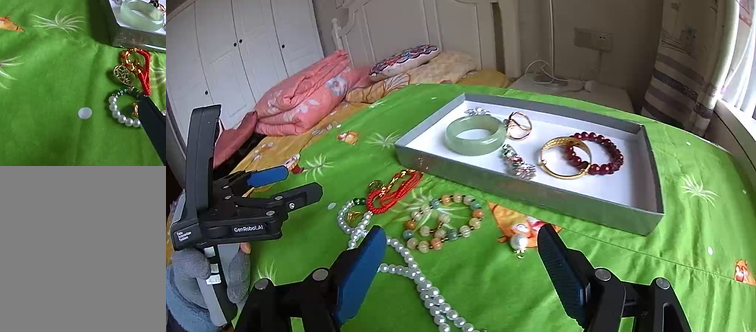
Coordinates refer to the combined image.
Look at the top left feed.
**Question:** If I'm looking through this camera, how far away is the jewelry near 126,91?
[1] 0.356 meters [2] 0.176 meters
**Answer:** [2] 0.176 meters

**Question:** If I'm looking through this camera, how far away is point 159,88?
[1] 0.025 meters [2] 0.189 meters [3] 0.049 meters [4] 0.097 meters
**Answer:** [2] 0.189 meters

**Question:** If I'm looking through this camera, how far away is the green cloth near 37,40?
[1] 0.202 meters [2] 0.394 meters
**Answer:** [1] 0.202 meters

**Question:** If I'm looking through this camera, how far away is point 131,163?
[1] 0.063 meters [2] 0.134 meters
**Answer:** [2] 0.134 meters

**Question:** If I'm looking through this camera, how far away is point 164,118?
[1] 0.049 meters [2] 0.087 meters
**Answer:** [2] 0.087 meters

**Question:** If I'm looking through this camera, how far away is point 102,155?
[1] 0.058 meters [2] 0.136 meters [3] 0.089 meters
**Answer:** [2] 0.136 meters

